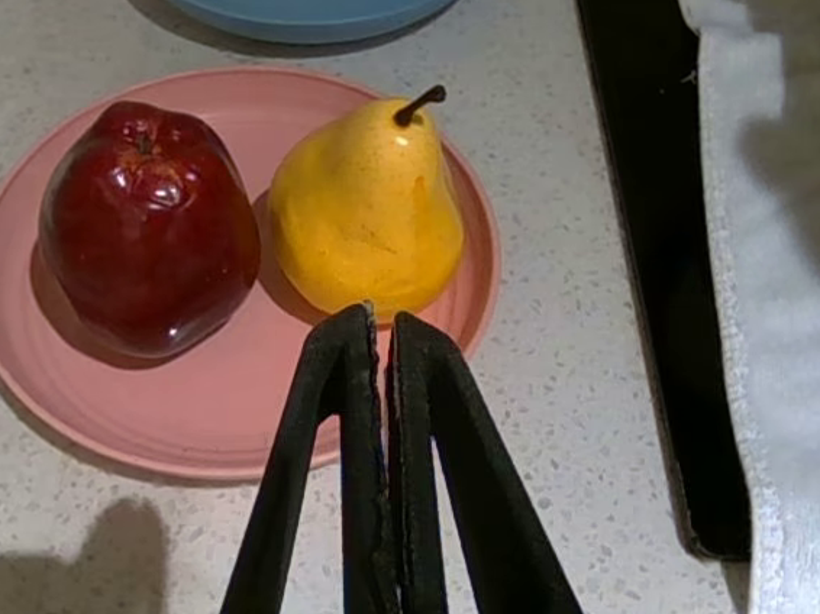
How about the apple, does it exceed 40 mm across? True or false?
True.
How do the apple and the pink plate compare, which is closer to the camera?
The apple.
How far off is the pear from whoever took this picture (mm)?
318 mm.
